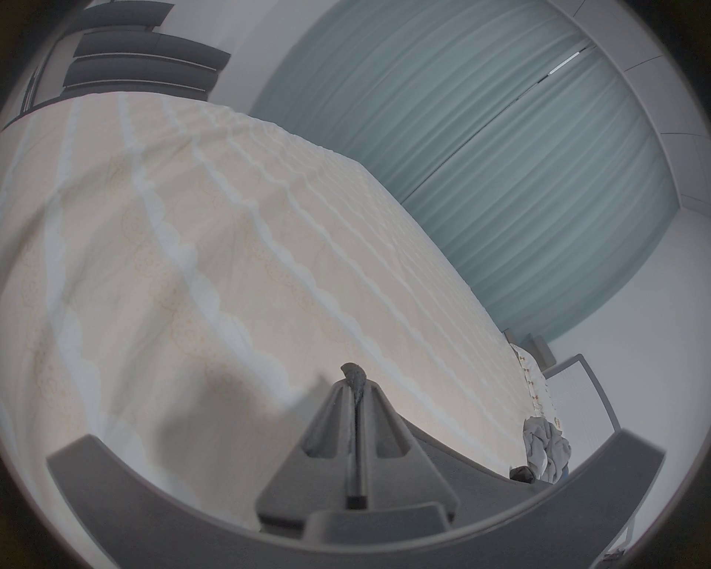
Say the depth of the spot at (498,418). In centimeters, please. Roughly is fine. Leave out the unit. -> 27
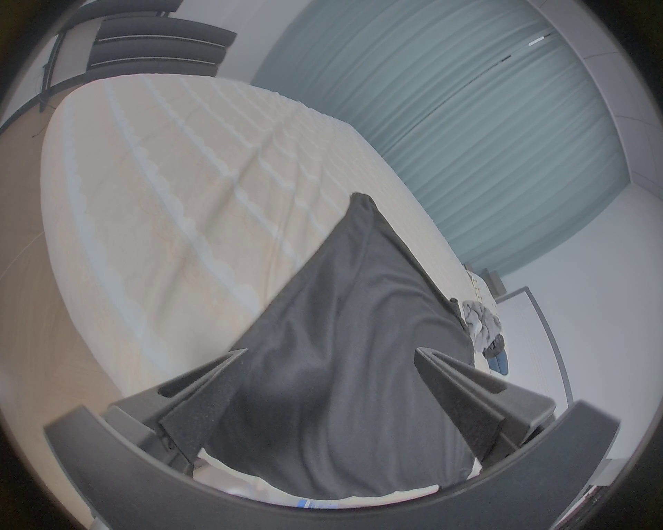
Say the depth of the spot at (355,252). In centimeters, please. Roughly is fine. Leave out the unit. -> 26
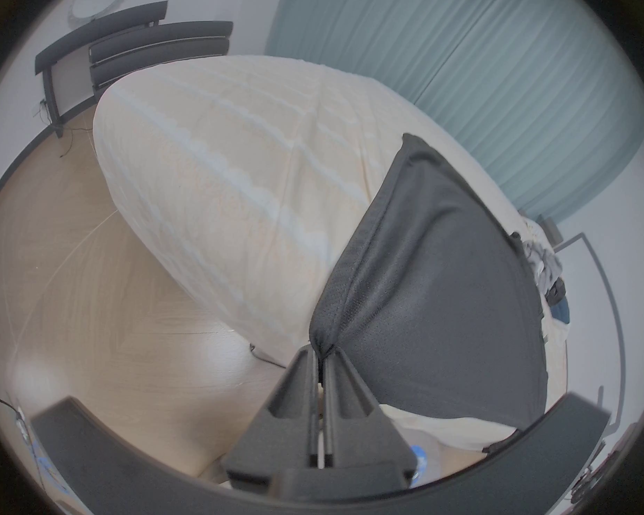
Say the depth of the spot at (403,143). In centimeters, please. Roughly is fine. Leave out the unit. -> 27
